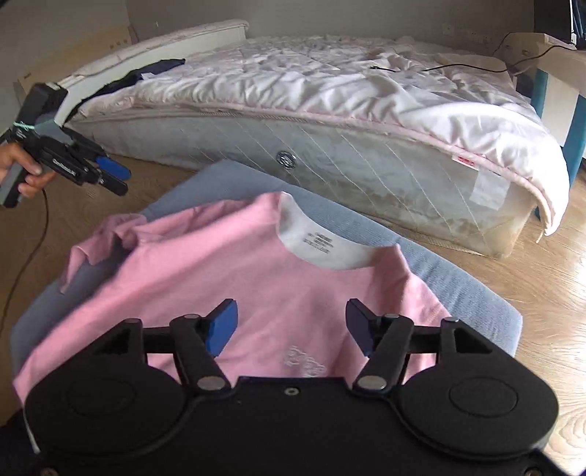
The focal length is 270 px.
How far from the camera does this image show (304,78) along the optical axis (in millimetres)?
391

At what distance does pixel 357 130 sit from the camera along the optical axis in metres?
0.38

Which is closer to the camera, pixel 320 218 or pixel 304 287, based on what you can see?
pixel 304 287

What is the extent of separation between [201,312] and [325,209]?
0.20 metres

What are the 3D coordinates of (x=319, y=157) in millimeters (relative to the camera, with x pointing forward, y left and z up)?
(451, -50, 138)

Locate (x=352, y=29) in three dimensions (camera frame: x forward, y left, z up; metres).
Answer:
(1.538, -0.465, 1.547)

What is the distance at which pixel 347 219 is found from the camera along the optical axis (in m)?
0.33

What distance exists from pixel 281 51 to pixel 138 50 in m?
1.11

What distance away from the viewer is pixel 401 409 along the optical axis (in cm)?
4.4

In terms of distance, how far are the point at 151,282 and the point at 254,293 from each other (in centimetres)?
12.5

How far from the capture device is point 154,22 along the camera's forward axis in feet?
7.33

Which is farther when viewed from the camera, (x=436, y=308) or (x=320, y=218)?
(x=320, y=218)

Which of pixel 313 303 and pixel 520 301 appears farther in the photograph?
pixel 520 301

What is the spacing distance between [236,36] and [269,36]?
0.947ft

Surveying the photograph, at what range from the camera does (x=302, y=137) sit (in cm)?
43.8

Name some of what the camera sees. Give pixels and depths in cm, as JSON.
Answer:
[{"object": "bed", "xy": [330, 110], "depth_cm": 34.4}, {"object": "pink sweatshirt", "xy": [234, 289], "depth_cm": 26.9}]

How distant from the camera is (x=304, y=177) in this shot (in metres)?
0.51

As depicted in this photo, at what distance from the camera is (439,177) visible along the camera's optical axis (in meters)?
0.35
